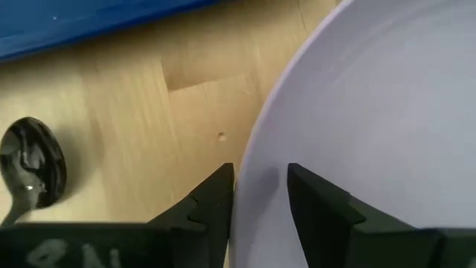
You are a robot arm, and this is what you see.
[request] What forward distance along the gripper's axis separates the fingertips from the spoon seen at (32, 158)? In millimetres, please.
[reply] About 8mm along the axis.
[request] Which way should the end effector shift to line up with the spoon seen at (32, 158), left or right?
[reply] Left, as far as I can tell.
